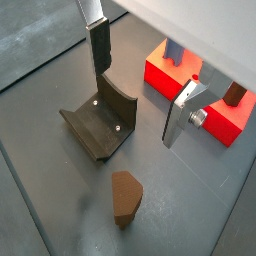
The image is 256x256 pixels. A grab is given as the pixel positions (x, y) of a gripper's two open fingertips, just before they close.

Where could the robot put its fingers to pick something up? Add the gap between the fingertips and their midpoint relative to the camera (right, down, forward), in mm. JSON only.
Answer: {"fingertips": [[104, 199], [149, 203]], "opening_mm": 60, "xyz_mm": [2, 74, 208]}

